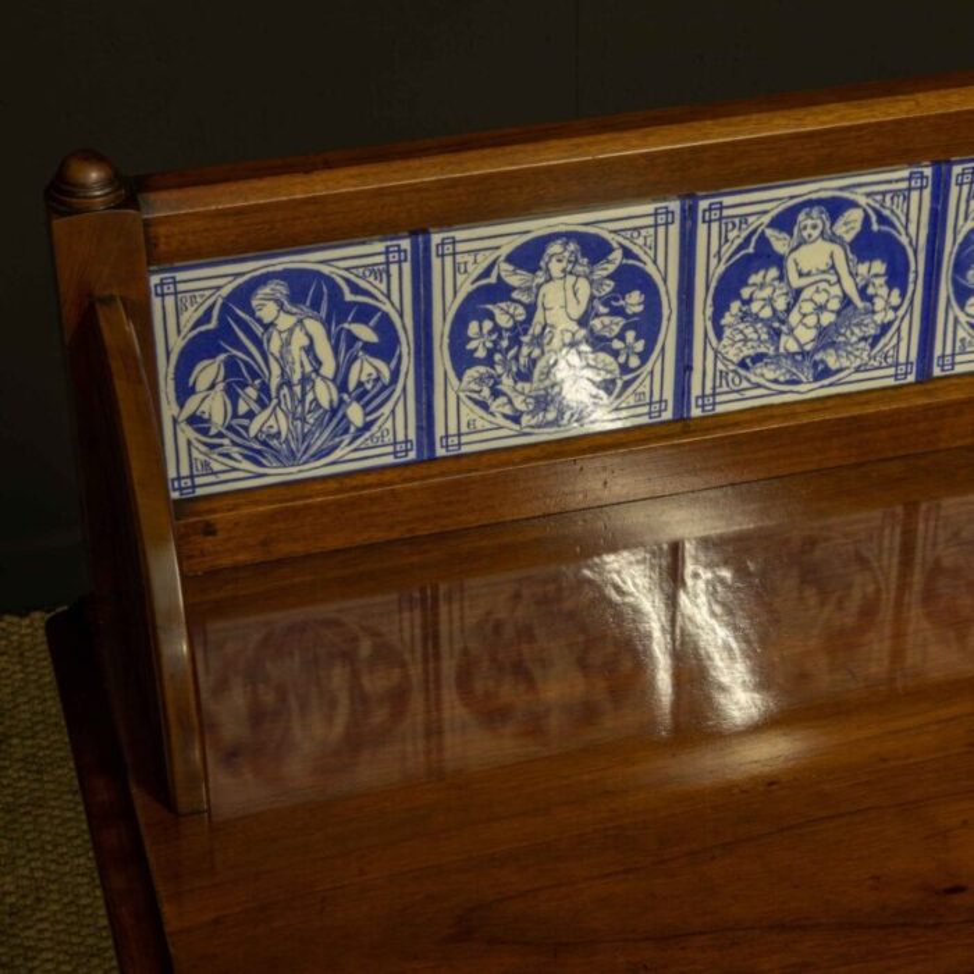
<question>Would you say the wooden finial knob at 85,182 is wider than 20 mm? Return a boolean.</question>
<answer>True</answer>
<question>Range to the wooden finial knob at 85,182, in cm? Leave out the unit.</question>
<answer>179</answer>
